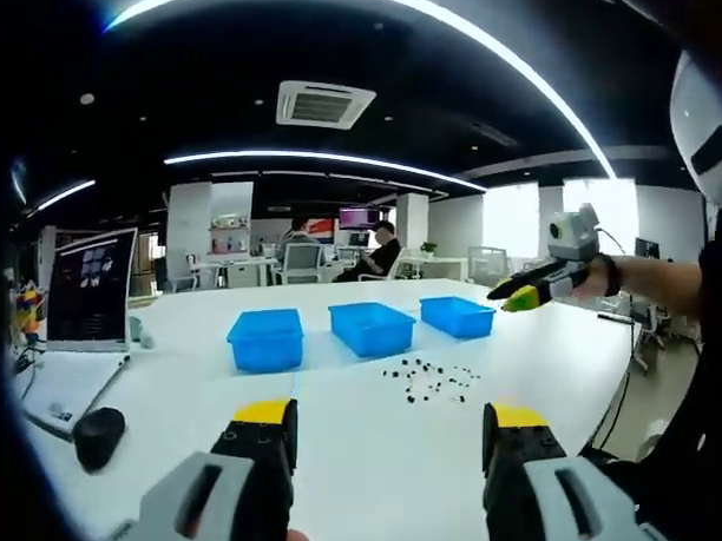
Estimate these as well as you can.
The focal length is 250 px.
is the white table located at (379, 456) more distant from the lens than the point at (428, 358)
No.

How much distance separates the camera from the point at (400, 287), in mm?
1123 millimetres.

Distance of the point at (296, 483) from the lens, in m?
0.141 metres.

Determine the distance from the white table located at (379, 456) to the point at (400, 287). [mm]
965 millimetres.

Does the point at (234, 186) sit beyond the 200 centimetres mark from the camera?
Yes.

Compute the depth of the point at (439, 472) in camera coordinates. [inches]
5.9 inches.

